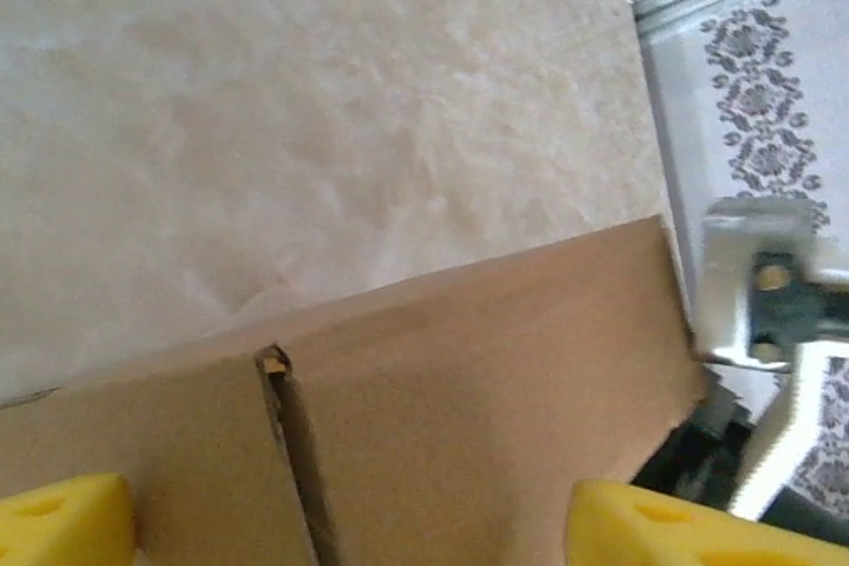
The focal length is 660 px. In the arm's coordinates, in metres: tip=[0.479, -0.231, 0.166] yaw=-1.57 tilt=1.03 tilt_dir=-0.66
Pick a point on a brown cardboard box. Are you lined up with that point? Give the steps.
Brown cardboard box: pixel (353, 466)
Going straight down, the gripper lands at: (350, 510)
Error right in the image: about -0.009 m
Error up in the image: about 0.006 m
Image right, in the arm's axes = (cos(yaw), sin(yaw)) = (cos(-1.57), sin(-1.57)) = (0.001, -1.000)
Image up, in the arm's axes = (-sin(yaw), cos(yaw)) = (1.000, 0.001)
Move = error right * image right + error up * image up = -0.009 * (0.001, -1.000) + 0.006 * (1.000, 0.001) = (0.006, 0.009) m
Target = tip + move = (0.479, -0.231) + (0.006, 0.009) = (0.485, -0.222) m
Distance to move = sqrt(0.006^2 + 0.009^2) = 0.011 m
Lined up (within 0.02 m)? 0.011 < 0.02, so yes
